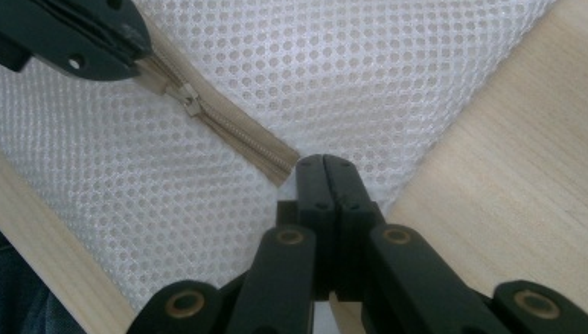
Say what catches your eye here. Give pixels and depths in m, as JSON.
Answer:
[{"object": "beige zipper", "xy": [230, 127], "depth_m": 0.109}]

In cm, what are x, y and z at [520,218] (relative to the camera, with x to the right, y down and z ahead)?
(7.3, 1.7, 10.7)

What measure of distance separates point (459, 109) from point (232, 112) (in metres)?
0.07

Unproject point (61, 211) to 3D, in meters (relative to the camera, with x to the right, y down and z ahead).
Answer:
(-0.085, 0.016, 0.120)

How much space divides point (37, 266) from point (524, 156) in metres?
0.18

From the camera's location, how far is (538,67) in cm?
10.9

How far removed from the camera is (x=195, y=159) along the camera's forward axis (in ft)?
0.36

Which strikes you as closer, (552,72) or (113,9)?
(113,9)

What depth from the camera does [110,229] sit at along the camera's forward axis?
11.2 centimetres

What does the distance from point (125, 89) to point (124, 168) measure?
0.03m

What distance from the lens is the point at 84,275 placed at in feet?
0.39

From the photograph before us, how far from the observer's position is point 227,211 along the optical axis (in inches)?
4.29

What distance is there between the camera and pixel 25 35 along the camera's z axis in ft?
0.20

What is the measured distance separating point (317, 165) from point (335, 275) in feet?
0.10

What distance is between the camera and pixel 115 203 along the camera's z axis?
0.11 metres

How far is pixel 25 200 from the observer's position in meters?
0.13

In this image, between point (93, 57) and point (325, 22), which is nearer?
point (93, 57)

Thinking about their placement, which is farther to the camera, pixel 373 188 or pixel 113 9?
pixel 373 188
